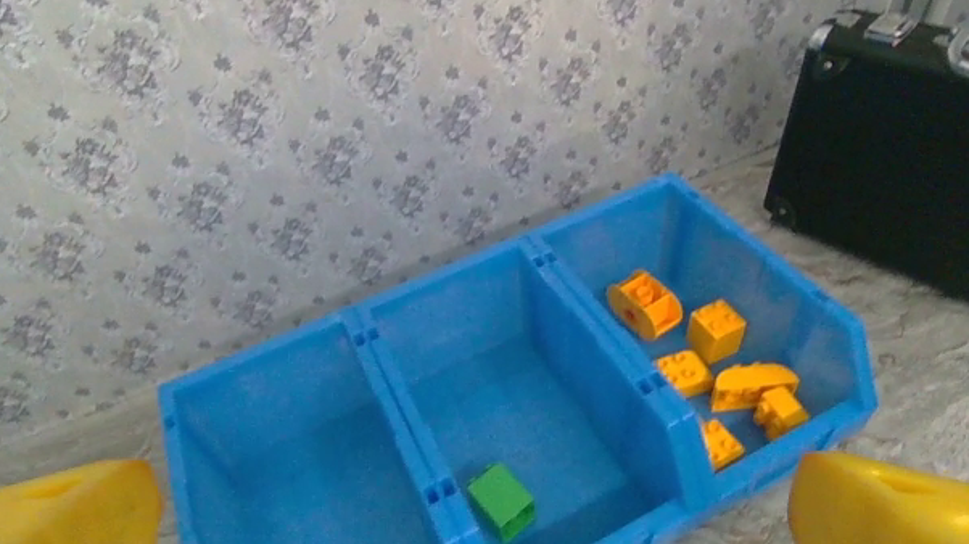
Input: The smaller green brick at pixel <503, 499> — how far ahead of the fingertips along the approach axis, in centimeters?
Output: 26.0 cm.
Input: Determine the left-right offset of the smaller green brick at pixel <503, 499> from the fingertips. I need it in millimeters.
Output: Roughly 25 mm to the right.
